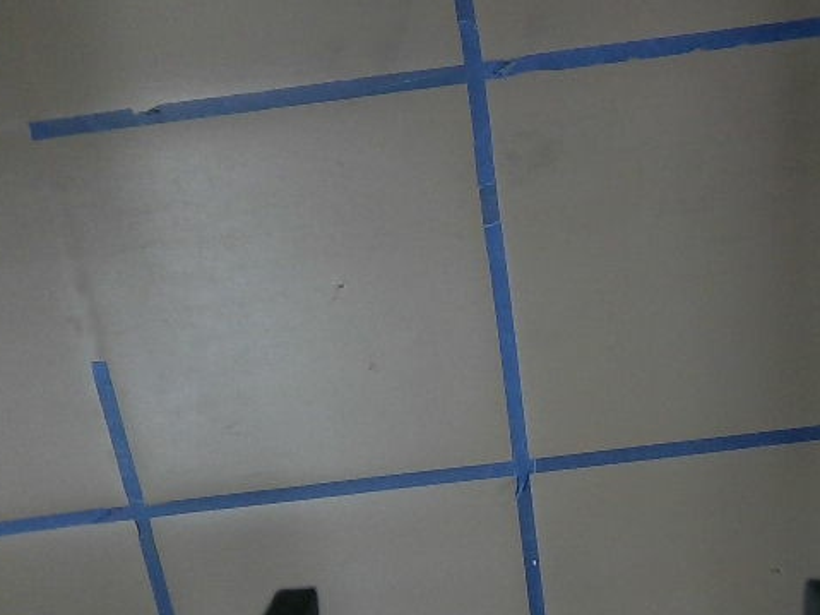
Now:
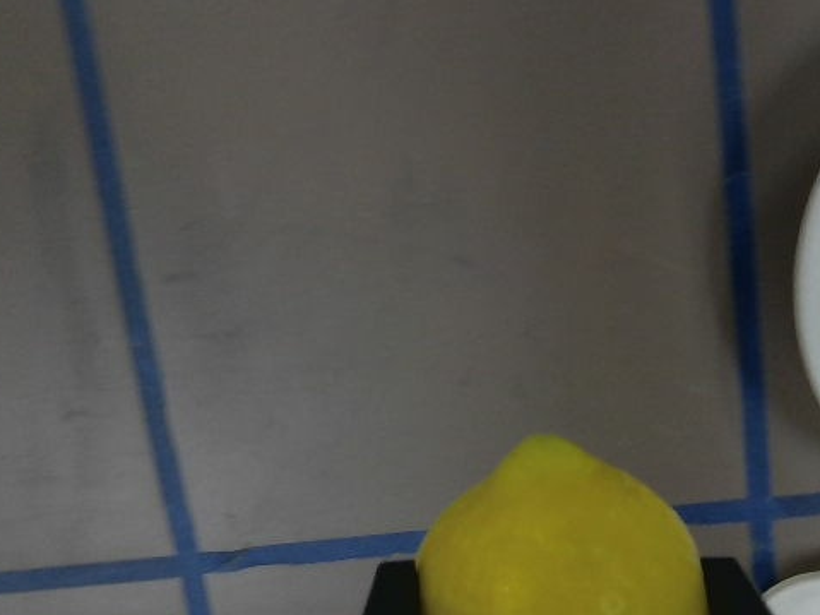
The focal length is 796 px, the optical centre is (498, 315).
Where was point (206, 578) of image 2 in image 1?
[488, 82]
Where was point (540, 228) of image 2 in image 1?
out of view
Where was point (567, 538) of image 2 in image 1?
out of view
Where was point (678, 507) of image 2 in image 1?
out of view
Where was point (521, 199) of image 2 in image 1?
out of view
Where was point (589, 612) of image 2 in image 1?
out of view
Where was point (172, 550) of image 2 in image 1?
[463, 59]
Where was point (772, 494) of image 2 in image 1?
out of view
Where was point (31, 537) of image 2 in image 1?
[356, 50]
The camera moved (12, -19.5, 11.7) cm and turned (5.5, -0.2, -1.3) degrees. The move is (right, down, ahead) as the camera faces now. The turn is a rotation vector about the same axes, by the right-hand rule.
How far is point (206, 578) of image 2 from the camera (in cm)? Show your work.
Match in image 1: (488, 82)
Lens distortion: small
With the camera's turn undone = (488, 82) rotated by (-5.5, 0.2, 1.3) degrees = (495, 163)
Parallax in y = 163 - 578 = -415 px
Pixels from centre = 163 - 315 = -152 px
Depth = (focal length * move down - pixels from centre * move ahead) / parallax = (796 * (-19.5) - (-152) * 11.7) / (-415) = (-15522 - (-1778.4)) / (-415) = -13743.6 / (-415) = 33.1 cm
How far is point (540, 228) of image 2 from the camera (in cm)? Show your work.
Match in image 1: out of view, so can't triangulate
Estimated depth: about 30.5 cm
